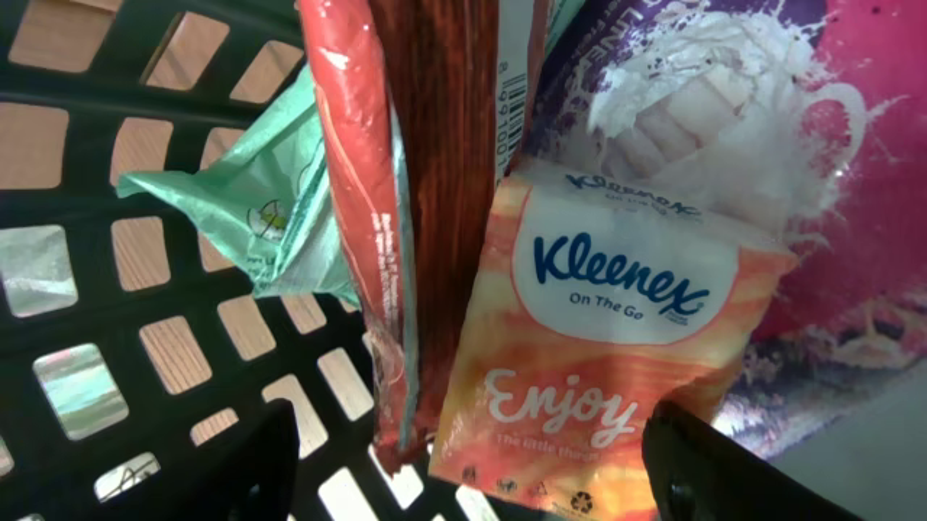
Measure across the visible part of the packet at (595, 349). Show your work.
Actual size ≈ 5.2 cm
Edge pixels: (468, 314), (727, 386)
Size in the image = √((727 - 468)² + (386 - 314)²) = 269 px
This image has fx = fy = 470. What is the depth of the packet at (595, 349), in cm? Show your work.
Depth = focal length · actual size / size in the image = 470 · 5.2 / 269 = 9.1 cm
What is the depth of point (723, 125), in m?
0.091
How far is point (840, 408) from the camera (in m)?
0.096
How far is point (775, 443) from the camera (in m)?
0.103
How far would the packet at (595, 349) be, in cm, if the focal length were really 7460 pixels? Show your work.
Depth = focal length · actual size / size in the image = 7460 · 5.2 / 269 = 144.2 cm
